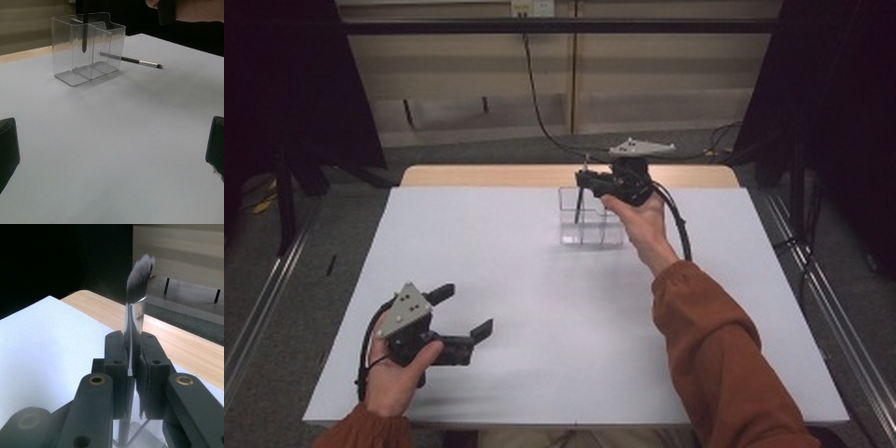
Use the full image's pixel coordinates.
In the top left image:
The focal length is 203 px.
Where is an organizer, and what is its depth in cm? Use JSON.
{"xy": [91, 46], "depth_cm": 32.4}
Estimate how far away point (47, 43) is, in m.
1.680
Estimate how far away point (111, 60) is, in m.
0.380
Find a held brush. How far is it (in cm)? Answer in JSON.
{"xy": [84, 32], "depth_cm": 30.3}
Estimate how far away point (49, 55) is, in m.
0.453
